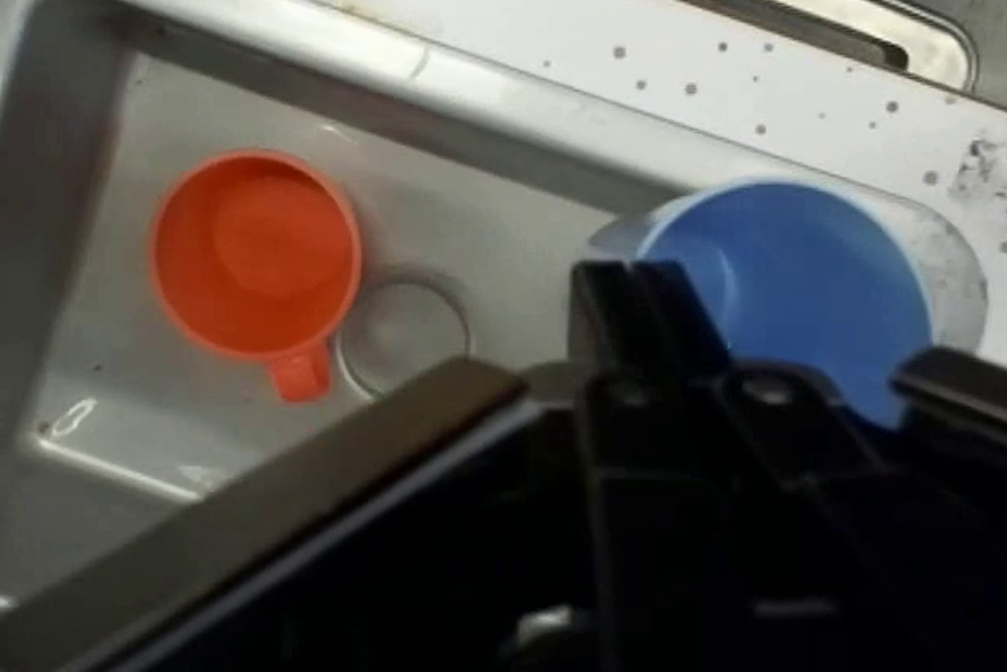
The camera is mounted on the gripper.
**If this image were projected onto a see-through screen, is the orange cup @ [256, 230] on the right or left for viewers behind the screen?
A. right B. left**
A.

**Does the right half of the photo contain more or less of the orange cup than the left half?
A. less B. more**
A.

